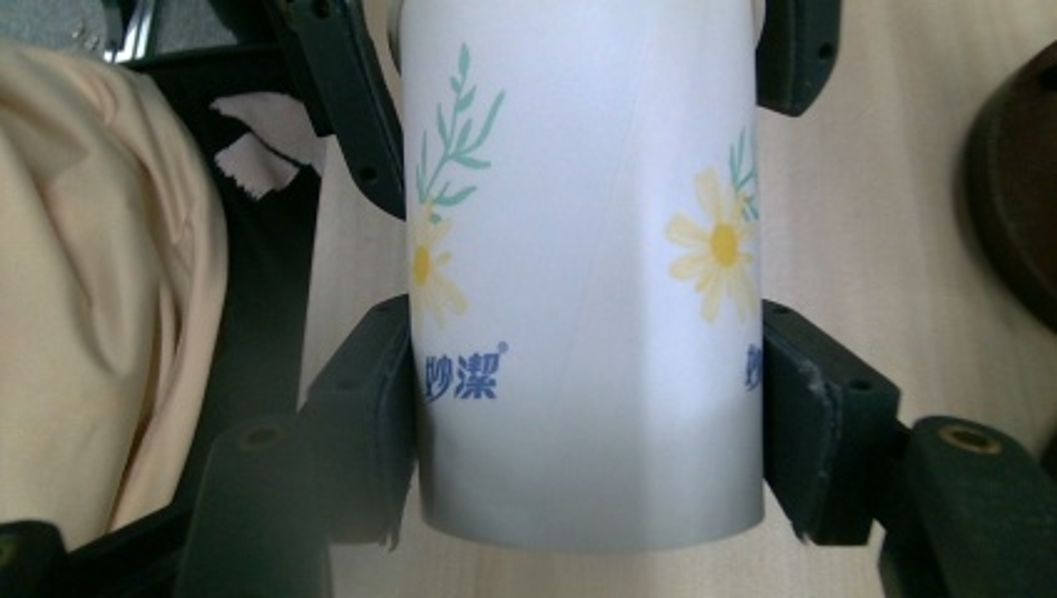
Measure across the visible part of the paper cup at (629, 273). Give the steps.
Physical span ≈ 4.5 cm
Edge pixels: (409, 277), (758, 271)
Span in pixels = √((758 - 409)² + (277 - 271)²) = 349 px
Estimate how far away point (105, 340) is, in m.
0.200
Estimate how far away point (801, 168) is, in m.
0.169
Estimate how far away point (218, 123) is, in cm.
28.5
